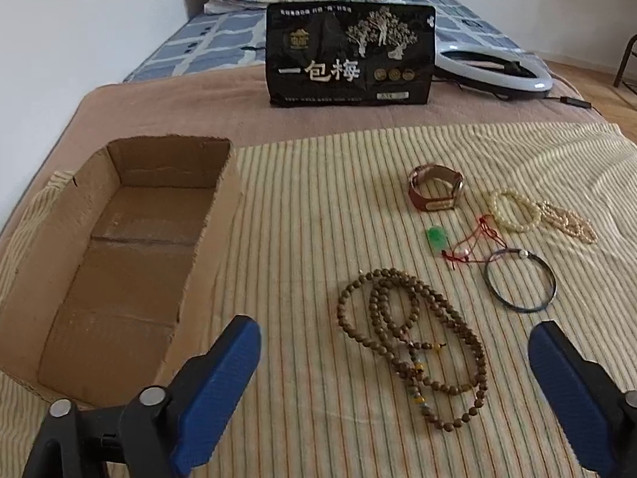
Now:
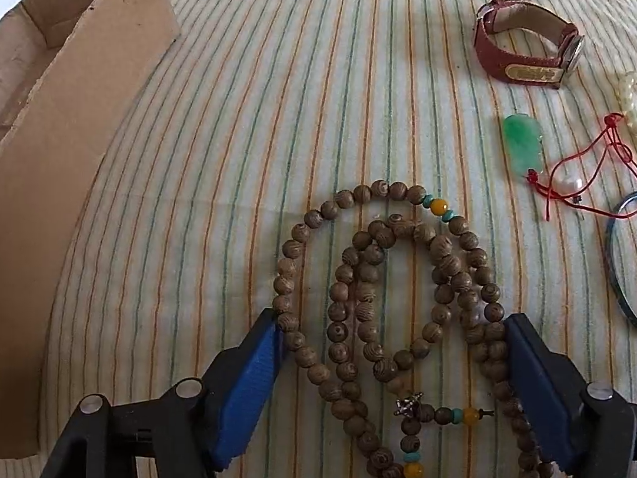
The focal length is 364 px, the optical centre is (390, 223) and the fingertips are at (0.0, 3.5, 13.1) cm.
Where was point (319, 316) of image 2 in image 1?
[365, 318]
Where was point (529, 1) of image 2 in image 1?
[435, 162]
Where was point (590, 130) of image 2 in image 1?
[472, 226]
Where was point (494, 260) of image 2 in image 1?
[433, 288]
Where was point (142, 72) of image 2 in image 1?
[231, 215]
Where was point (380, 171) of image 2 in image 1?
[377, 261]
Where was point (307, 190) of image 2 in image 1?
[347, 272]
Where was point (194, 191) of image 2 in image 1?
[289, 276]
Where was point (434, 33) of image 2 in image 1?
[387, 190]
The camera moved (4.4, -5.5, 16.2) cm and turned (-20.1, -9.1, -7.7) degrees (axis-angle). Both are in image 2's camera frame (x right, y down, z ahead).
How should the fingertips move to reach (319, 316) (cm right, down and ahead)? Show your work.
Match in image 1: (365, 318)
Lens distortion: small
Corrected for the turn = (365, 318) rotated by (20.1, 9.1, 7.7) degrees = (420, 188)
Parallax in y = 188 − 316 = -128 px
Pixels from centre = 188 − 223 = -35 px
Depth = (focal length × move down − pixels from centre × move ahead) ÷ parallax = (364 × (-5.5) − (-35) × 16.2) ÷ (-128) = (-2002 − (-567)) ÷ (-128) = -1435 ÷ (-128) = 11.2 cm
Right of the camera ≈ -2.3 cm
Down from the camera ≈ 3.0 cm
Offset = (right, down, depth) − fingertips = (-2.3, 3.0, 11.2) − (0.0, 3.5, 13.1) = (-2.3, -0.5, -1.9) cm
Is that point where the fingertips would close? maybe
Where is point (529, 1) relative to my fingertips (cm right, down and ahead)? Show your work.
Match in image 1: (435, 162)
Lens distortion: too large to triangulate
Estimated depth ≈ 16.5 cm
Right of the camera ≈ 7.8 cm
Down from the camera ≈ -12.4 cm
Offset = (right, down, depth) − fingertips = (7.8, -12.4, 16.5) − (0.0, 3.5, 13.1) = (7.8, -15.9, 3.4) cm
Is that point where the fingertips would close? no
